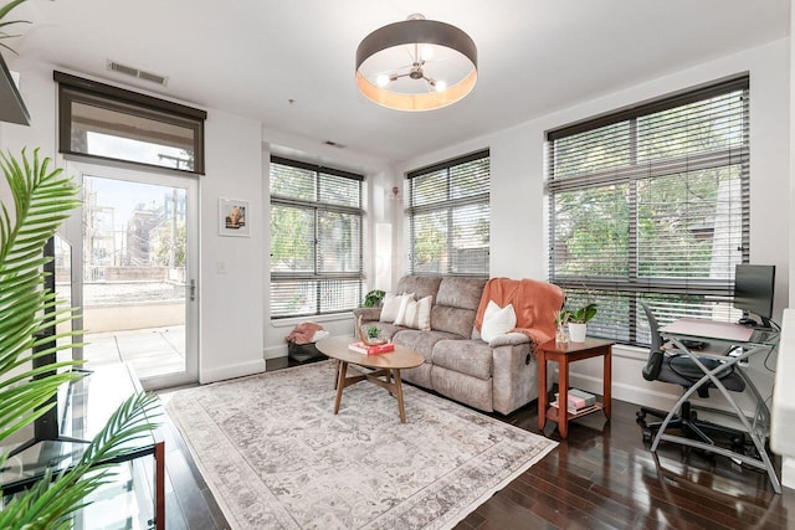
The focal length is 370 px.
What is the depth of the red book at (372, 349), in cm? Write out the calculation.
Opposite edges: (348, 348), (395, 349)
Physical span: about 39.0 cm
Span in the image = sqrt((395 - 348)^2 + (349 - 348)^2) = 47 px
Depth = focal length * physical span / span in the image = 370 * 39.0 / 47 = 307.0 cm
